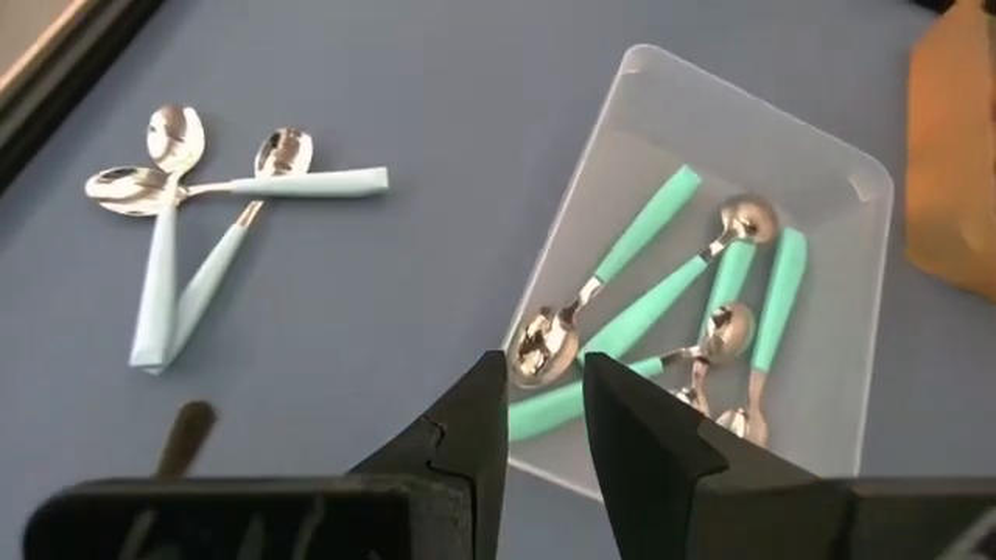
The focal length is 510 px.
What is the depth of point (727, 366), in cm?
31.5
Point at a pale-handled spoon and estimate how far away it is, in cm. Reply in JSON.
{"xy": [545, 339], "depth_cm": 28.4}
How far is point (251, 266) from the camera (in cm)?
28.1
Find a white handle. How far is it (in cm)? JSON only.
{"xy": [350, 184], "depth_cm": 29.5}
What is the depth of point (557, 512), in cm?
27.4
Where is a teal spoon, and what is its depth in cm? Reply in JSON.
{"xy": [545, 411], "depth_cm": 27.1}
